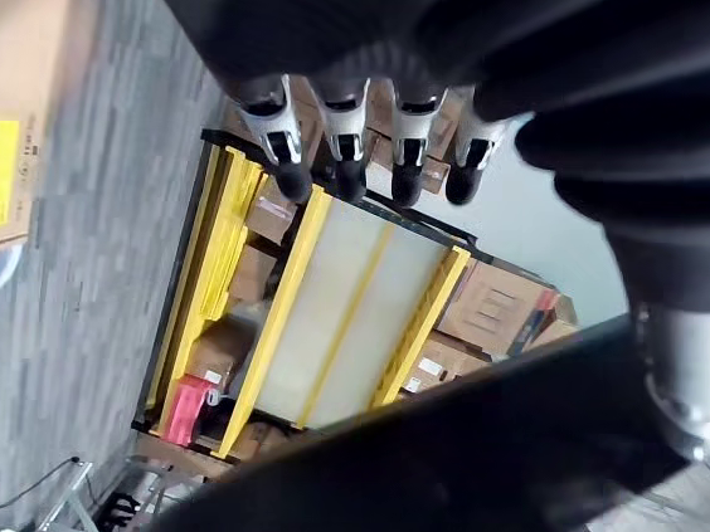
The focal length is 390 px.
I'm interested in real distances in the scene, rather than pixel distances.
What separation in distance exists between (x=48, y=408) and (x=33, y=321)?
1.516ft

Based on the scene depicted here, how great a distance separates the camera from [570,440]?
150 mm

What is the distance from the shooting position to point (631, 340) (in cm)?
16.5

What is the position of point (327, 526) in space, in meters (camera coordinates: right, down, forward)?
(-0.009, 0.092, 0.135)

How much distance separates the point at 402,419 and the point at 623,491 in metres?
0.087

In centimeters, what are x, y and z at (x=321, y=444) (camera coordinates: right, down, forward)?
(-1.3, 7.1, 15.2)

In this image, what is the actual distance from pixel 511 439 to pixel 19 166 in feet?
1.605

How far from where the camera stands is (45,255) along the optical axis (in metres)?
1.222

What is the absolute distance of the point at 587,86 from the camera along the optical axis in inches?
3.28

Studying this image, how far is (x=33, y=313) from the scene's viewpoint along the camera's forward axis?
125.4cm

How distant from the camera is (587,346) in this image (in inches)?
6.76

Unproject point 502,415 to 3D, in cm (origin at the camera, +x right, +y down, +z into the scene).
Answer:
(6.1, 6.2, 15.6)

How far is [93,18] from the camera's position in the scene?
1.075 meters

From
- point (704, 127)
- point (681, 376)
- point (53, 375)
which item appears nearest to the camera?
point (704, 127)

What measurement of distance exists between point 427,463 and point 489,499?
25mm

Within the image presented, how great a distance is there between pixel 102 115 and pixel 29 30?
1.037 metres

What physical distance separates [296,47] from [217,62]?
31 millimetres

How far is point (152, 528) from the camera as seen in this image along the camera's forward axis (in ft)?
0.488

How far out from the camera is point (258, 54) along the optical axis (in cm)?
12.7

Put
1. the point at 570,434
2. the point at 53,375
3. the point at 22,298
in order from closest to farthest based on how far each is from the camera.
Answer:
the point at 570,434
the point at 22,298
the point at 53,375

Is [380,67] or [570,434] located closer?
[380,67]

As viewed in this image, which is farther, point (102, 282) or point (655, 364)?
point (102, 282)

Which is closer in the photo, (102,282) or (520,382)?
(520,382)
